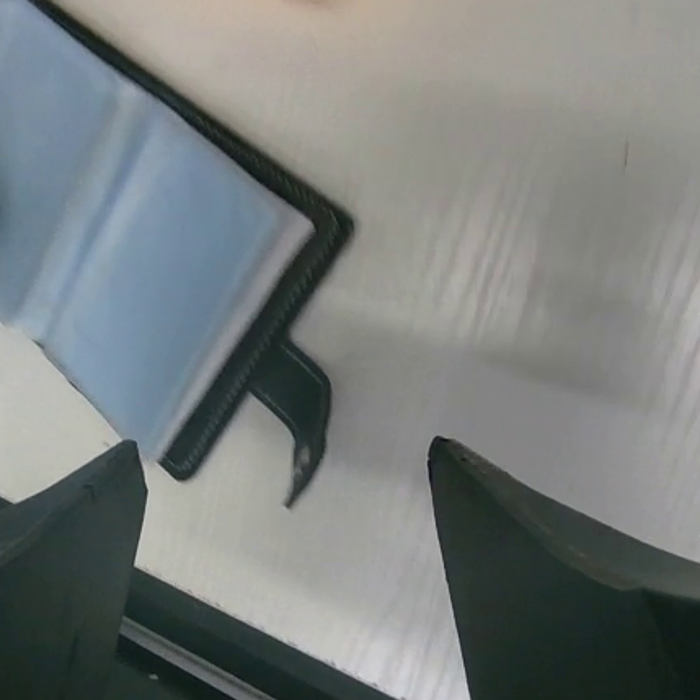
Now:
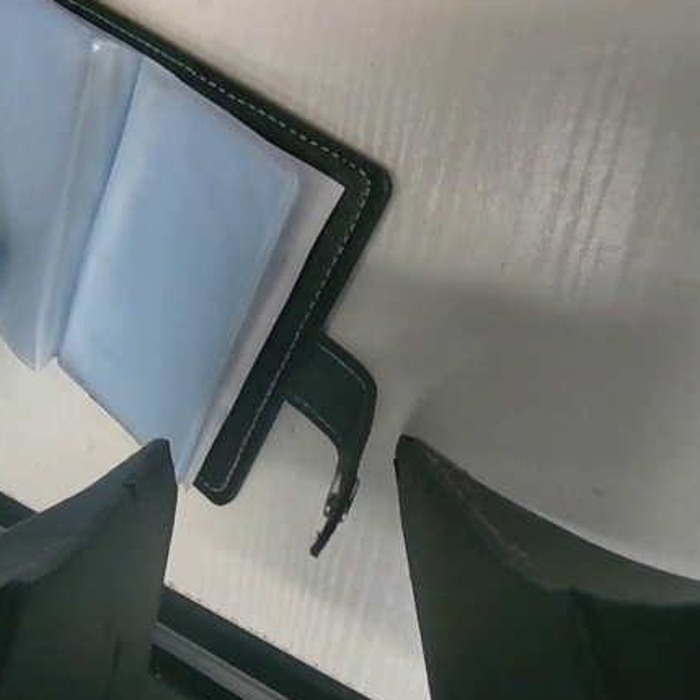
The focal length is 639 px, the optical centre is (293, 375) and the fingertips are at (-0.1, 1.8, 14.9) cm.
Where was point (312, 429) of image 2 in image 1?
[273, 419]
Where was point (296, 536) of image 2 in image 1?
[251, 511]
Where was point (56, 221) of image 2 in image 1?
[60, 221]
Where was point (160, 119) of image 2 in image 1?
[168, 152]
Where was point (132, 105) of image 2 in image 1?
[145, 137]
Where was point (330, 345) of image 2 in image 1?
[293, 348]
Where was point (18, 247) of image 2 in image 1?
[15, 223]
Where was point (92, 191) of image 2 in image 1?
[96, 201]
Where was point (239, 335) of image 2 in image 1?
[213, 337]
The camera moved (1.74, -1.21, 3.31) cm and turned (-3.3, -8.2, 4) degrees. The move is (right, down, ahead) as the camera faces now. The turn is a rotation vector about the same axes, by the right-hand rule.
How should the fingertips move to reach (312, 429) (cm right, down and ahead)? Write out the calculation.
Match in image 1: (273, 419)
Lens distortion: small
Without the rotation = (273, 419) rotated by (3.3, 8.2, -4) degrees = (367, 380)
Parallax in x = 367 − 312 = 55 px
Pixels from centre = 367 − 293 = 74 px
Depth = (focal length × move right − pixels from centre × move ahead) / parallax = (639 × 1.74 − 74 × 3.31) / 55 = (1111.86 − 244.94) / 55 = 866.92 / 55 = 15.8 cm
Right of the camera = (x − centre x) × depth / focal length = (312 − 293) × 15.8 / 639 = 0.5 cm
Down from the camera = (y − centre y) × depth / focal length = (429 − 375) × 15.8 / 639 = 1.3 cm
From the fingertips = (right, down, depth) − fingertips = (0.5, 1.3, 15.8) − (-0.1, 1.8, 14.9) = (0.6, -0.5, 0.9) cm
Is that point where the fingertips would close? maybe
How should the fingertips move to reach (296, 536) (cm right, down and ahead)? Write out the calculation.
Match in image 1: (251, 511)
Lens distortion: small
Without the rotation = (251, 511) rotated by (3.3, 8.2, -4) degrees = (351, 473)
Parallax in y = 473 − 536 = -63 px
Pixels from centre = 473 − 375 = 98 px
Depth = (focal length × move down − pixels from centre × move ahead) / parallax = (639 × (-1.21) − 98 × 3.31) / (-63) = (-773.19 − 324.38) / (-63) = -1097.57 / (-63) = 17.4 cm
Right of the camera = (x − centre x) × depth / focal length = (296 − 293) × 17.4 / 639 = 0.1 cm
Down from the camera = (y − centre y) × depth / focal length = (536 − 375) × 17.4 / 639 = 4.4 cm
From the fingertips = (right, down, depth) − fingertips = (0.1, 4.4, 17.4) − (-0.1, 1.8, 14.9) = (0.2, 2.6, 2.5) cm
Is that point where the fingertips would close? no
